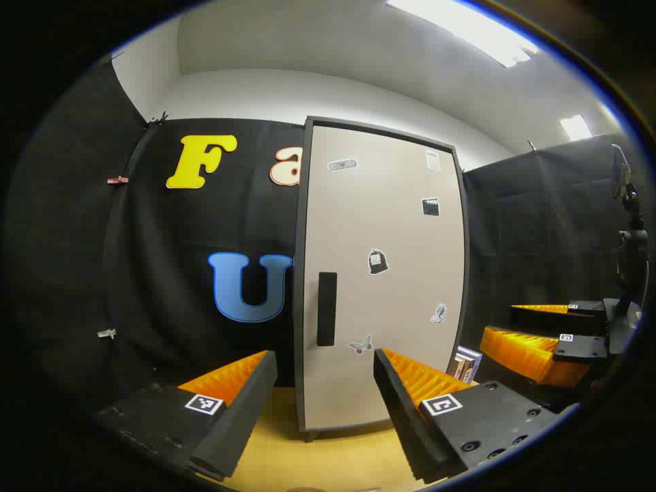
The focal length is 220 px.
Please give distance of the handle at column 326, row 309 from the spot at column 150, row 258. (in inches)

Straight line: 30.1 inches.

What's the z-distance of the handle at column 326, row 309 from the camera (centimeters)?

Maybe 34.4 centimeters.

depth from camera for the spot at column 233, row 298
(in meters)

0.756 meters, roughly.

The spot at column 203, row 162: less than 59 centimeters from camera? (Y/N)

N

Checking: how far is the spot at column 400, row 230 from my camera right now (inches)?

Close to 16.2 inches.

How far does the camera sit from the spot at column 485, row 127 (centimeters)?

Around 155.9 centimeters.

